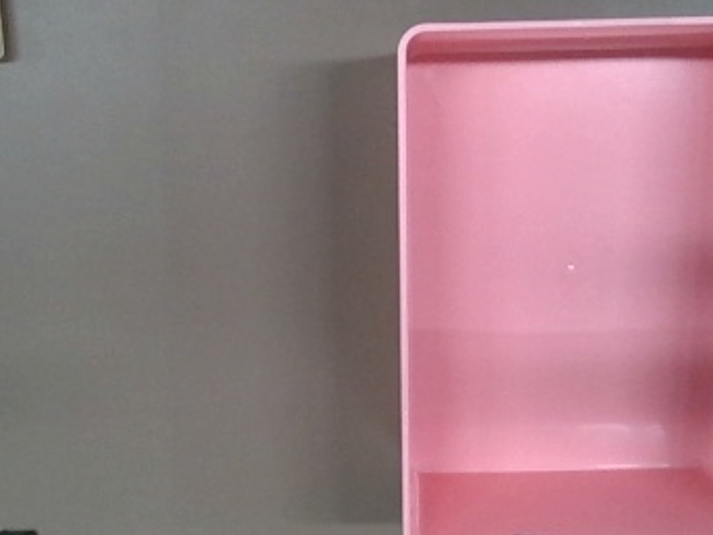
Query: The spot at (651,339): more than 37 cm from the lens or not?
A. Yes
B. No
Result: A.
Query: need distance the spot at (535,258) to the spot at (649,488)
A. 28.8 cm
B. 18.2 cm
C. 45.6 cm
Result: B.
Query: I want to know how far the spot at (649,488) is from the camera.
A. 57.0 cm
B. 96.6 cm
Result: A.
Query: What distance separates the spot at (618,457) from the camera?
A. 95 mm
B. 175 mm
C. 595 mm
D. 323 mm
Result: C.
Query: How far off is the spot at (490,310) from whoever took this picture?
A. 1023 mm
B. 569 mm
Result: B.
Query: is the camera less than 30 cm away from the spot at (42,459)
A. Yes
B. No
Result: B.
